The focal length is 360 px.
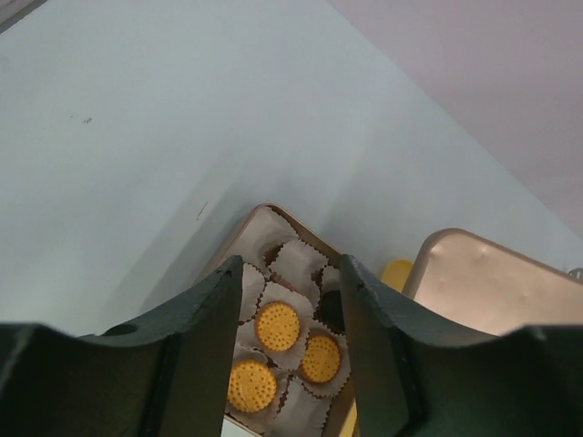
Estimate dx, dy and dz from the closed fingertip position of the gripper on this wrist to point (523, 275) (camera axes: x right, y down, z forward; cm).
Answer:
(16.5, 2.1, 10.3)

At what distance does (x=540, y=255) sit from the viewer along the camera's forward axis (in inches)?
24.47

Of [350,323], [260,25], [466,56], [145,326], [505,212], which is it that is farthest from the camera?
[505,212]

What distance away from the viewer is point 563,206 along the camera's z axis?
0.641 metres

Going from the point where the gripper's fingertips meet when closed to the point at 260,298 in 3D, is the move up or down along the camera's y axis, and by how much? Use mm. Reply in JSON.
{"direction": "down", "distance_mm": 60}

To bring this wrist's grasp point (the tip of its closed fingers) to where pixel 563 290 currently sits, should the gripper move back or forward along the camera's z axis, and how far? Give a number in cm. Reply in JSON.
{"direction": "forward", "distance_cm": 10.5}

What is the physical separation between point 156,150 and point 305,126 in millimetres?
189

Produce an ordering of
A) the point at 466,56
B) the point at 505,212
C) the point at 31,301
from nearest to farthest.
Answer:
the point at 31,301 < the point at 466,56 < the point at 505,212

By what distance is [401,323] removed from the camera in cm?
7.8

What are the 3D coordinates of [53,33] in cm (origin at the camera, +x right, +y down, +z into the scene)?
(-23.8, -18.6, 34.8)

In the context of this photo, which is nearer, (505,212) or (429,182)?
(429,182)

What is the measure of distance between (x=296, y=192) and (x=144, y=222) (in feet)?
0.575

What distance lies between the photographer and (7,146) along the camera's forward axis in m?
0.311

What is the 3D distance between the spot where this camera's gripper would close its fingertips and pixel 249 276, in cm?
22.4

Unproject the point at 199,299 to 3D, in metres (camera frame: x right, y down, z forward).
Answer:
(-0.026, 0.021, 0.096)

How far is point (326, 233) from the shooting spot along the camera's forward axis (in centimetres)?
43.8

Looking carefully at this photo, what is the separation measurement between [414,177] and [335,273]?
21.2 cm

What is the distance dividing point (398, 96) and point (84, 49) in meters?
0.424

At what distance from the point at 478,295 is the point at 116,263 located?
1.004 feet

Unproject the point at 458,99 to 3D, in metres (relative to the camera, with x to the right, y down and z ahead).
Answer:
(0.262, -0.194, 0.564)

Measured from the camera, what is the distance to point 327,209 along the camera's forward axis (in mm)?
445

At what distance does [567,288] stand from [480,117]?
1.303 ft

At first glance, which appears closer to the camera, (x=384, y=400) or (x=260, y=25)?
(x=384, y=400)

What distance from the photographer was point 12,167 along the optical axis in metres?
0.308

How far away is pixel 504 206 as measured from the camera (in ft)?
1.991

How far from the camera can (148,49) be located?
38.9cm

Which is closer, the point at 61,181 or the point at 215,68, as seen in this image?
the point at 61,181
